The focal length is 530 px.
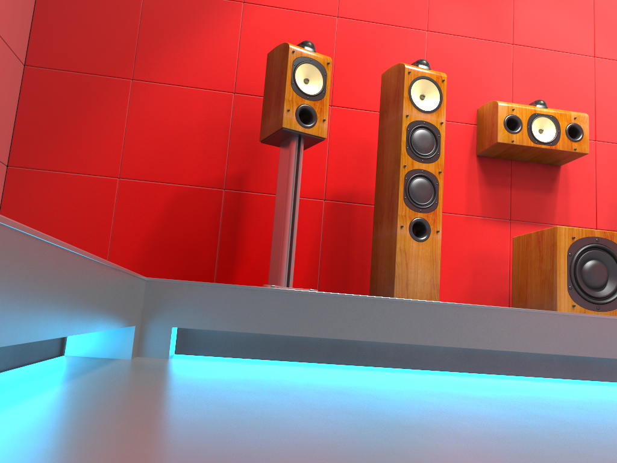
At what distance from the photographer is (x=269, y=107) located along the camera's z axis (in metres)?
2.25

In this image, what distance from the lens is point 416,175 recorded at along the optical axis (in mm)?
2178

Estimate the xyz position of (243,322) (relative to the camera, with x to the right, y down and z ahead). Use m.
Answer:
(-0.22, 0.30, 1.76)

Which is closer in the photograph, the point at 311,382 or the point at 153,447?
the point at 153,447

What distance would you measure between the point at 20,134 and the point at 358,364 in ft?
6.17

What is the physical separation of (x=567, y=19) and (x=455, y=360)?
2.18 m

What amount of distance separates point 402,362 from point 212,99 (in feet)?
5.14

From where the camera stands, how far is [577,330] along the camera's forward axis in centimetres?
194

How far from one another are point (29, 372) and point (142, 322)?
0.55m

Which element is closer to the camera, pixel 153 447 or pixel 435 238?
pixel 153 447

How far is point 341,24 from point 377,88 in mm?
397

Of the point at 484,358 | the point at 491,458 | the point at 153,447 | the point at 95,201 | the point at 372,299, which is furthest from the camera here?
the point at 95,201

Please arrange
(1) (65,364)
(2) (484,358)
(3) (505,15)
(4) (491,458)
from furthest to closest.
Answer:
(3) (505,15) > (2) (484,358) > (1) (65,364) > (4) (491,458)

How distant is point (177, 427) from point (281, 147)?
1.64 meters

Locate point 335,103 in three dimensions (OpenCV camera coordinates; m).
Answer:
(0.14, -0.66, 2.77)

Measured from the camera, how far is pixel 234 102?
269 cm

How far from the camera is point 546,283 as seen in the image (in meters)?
2.22

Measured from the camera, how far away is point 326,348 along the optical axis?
1991 mm

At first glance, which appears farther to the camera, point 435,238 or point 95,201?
point 95,201

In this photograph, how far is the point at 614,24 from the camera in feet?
10.2

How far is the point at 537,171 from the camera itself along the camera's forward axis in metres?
2.89

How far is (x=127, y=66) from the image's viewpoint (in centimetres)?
263

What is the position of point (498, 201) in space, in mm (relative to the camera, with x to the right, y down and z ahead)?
(1007, -161, 2830)
